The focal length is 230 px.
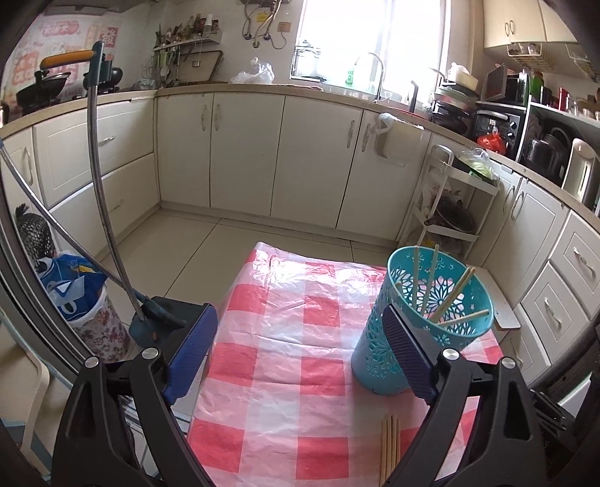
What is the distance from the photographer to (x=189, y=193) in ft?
4.115

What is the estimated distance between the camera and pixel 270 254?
0.445 meters

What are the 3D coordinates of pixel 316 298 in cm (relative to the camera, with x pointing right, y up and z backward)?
(2.9, -8.9, -36.5)

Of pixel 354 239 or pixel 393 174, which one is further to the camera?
pixel 354 239

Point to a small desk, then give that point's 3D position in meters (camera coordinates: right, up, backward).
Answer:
[323,378], at (0.031, -0.169, -0.252)

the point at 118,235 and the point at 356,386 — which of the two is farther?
the point at 118,235

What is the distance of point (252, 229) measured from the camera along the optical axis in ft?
4.288

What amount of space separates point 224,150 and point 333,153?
565 millimetres

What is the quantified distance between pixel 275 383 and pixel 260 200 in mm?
1103

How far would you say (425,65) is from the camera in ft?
3.723

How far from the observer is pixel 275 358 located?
26.6 cm

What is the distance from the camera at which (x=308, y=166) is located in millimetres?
1116

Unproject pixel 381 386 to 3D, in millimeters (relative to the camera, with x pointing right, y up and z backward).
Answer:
(100, -171, -224)

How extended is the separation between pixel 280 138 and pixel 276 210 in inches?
15.87

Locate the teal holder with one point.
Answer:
[424, 330]

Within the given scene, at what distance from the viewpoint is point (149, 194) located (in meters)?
1.159

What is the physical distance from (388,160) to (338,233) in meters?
0.501

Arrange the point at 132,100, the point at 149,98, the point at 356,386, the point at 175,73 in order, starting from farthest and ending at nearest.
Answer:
the point at 175,73
the point at 149,98
the point at 132,100
the point at 356,386

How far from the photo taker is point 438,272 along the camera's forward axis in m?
0.247
